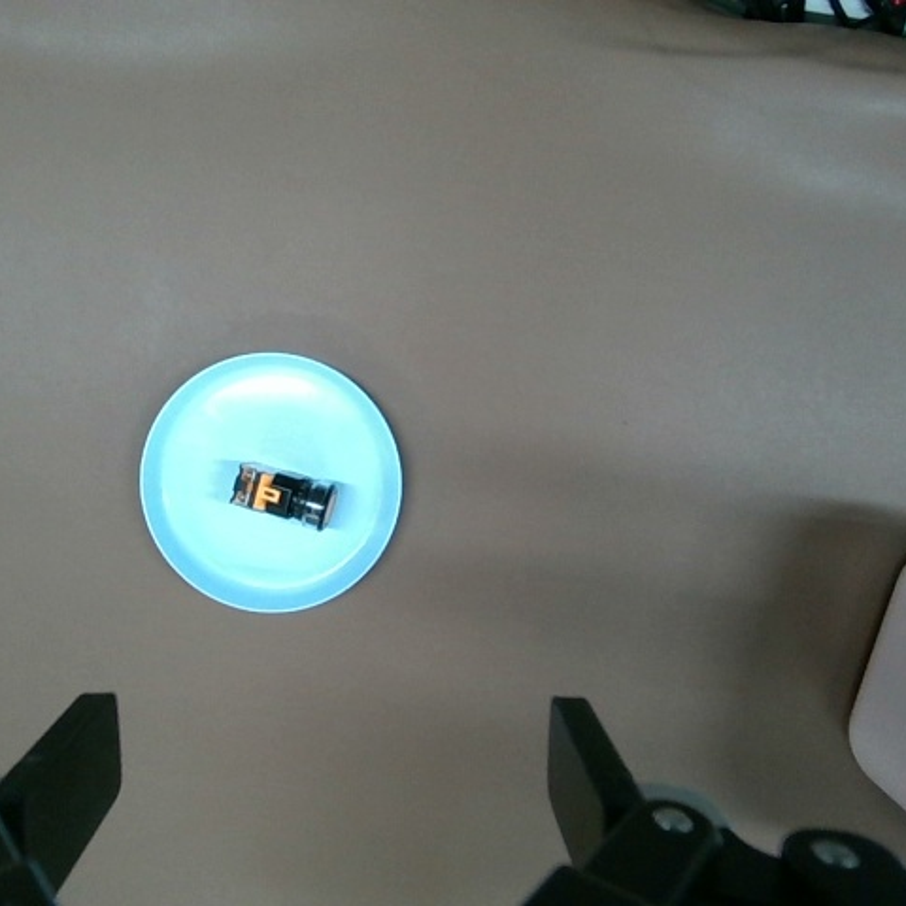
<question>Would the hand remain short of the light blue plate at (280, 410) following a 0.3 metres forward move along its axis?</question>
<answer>Yep</answer>
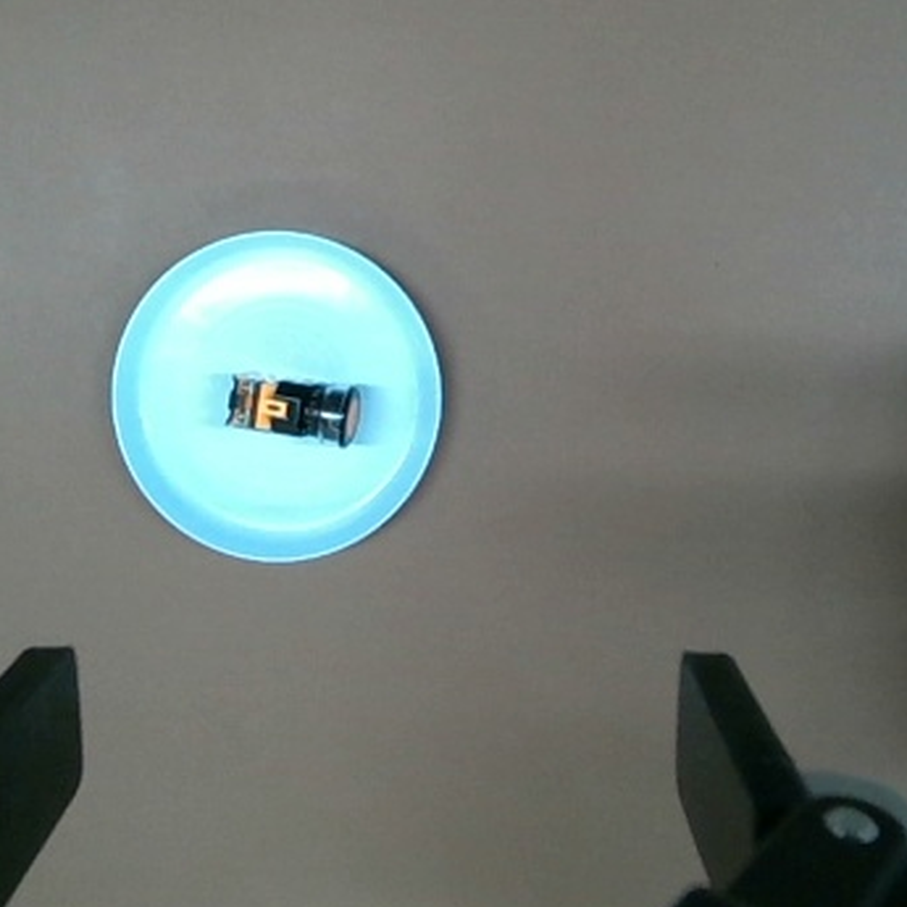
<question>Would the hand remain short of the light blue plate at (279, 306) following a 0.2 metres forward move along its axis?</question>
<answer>Yep</answer>
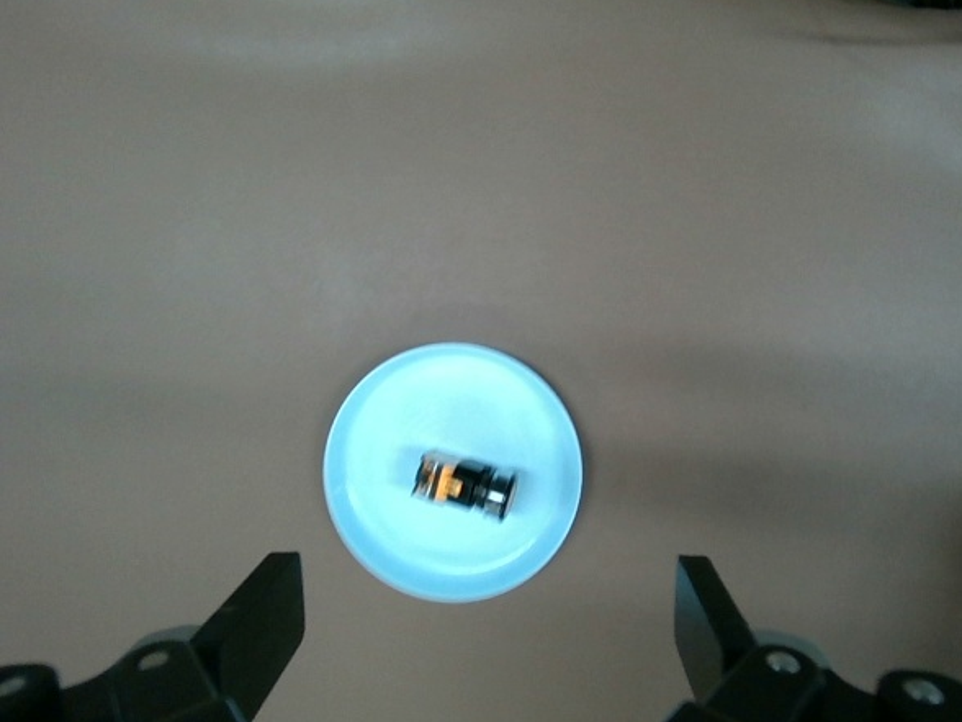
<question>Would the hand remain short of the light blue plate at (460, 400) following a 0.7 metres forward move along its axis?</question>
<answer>Nope</answer>
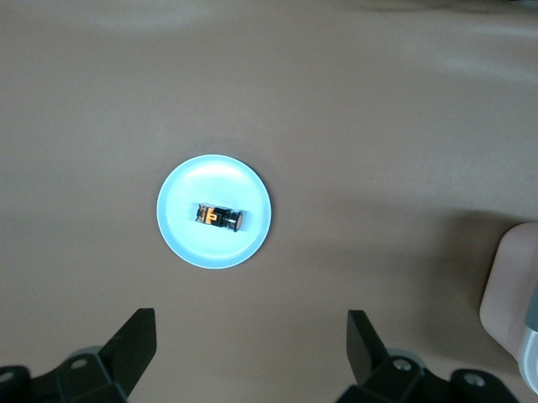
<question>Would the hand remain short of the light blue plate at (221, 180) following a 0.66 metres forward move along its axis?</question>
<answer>Nope</answer>
